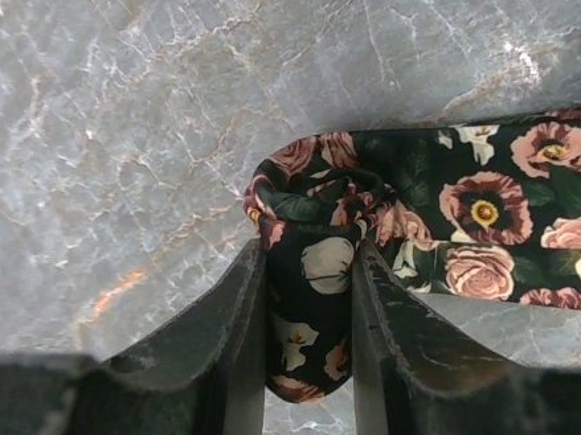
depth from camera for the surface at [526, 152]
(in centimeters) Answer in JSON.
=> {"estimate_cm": 13.3}
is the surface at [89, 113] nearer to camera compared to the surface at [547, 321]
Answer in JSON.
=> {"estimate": false}
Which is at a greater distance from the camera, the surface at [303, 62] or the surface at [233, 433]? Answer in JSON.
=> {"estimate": "surface at [303, 62]"}
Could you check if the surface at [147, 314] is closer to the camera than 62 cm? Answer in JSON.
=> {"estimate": true}
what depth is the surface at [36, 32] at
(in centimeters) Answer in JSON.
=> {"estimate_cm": 24.4}
